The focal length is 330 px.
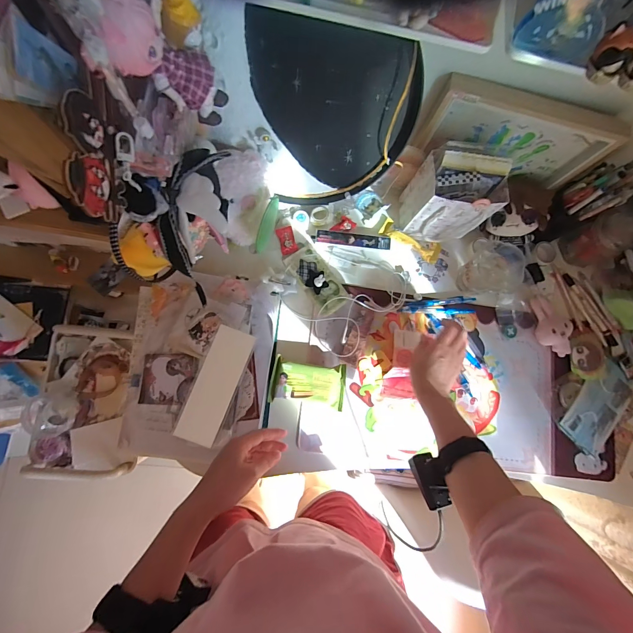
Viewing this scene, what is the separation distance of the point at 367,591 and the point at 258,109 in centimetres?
57.9

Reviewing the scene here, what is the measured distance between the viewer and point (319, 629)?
25.9cm

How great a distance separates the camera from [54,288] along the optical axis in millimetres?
812

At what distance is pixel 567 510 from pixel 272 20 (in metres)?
1.076

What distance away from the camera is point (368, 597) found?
281mm

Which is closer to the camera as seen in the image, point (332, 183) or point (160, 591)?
point (160, 591)

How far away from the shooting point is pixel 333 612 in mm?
272

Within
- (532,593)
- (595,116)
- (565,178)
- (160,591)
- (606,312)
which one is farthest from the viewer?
(606,312)

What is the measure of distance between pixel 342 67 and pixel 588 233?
546 mm

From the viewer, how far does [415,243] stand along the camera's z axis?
599 millimetres

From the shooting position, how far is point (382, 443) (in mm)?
561

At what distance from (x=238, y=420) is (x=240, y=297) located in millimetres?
201

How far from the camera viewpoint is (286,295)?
58.1 centimetres

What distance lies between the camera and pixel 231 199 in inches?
19.40

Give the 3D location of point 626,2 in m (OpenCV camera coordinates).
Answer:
(0.273, -0.276, 0.285)

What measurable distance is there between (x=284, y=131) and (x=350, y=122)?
99 millimetres

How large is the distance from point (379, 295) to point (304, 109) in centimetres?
31.5

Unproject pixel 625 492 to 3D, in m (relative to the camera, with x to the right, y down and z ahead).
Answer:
(0.580, 0.330, 0.590)

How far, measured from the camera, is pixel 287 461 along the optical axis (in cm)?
53.8

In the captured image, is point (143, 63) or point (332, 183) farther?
point (332, 183)

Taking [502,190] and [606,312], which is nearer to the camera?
[502,190]

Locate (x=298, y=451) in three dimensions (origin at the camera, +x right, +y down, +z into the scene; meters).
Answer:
(-0.029, 0.227, 0.544)

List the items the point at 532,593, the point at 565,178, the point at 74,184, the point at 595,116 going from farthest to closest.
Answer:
the point at 565,178, the point at 595,116, the point at 532,593, the point at 74,184
